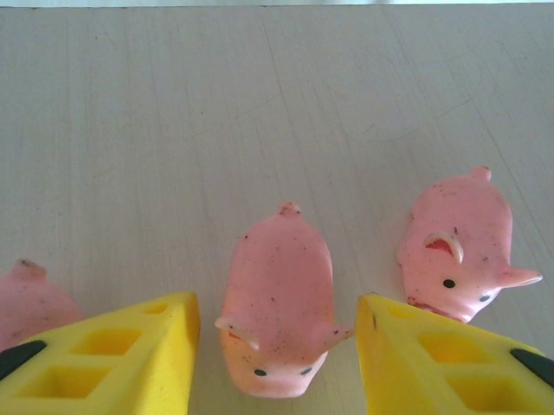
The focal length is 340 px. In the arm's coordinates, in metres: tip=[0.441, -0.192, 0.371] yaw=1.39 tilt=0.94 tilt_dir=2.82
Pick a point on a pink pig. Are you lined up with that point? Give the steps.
Pink pig: pixel (280, 332)
Spot straight below the gripper: (279, 311)
Error right in the picture ~ -0.002 m
Error up in the picture ~ -0.006 m
Picture right, in the arm's axes = (cos(yaw), sin(yaw)) = (cos(1.39), sin(1.39)) = (0.180, 0.984)
Picture up, in the arm's axes = (-sin(yaw), cos(yaw)) = (-0.984, 0.180)
Move = error right * picture right + error up * picture up = -0.002 * (0.180, 0.984) + (-0.006) * (-0.984, 0.180) = (0.006, -0.003) m
Target = tip + move = (0.441, -0.192) + (0.006, -0.003) = (0.447, -0.195) m
Length of the move = sqrt(0.006**2 + (-0.003)**2) = 0.007 m
Lined up (within 0.02 m)? 0.007 < 0.02, so yes
